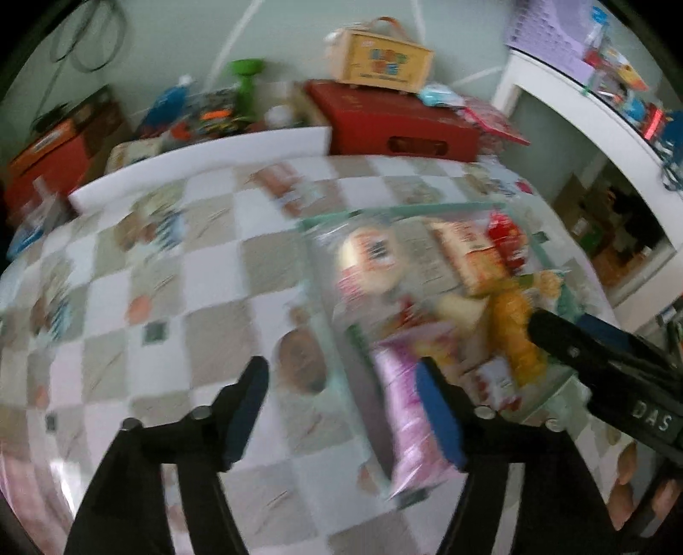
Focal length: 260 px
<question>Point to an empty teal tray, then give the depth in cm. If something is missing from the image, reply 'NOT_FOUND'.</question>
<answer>NOT_FOUND</answer>
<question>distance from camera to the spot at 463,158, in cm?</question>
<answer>47.6 cm</answer>
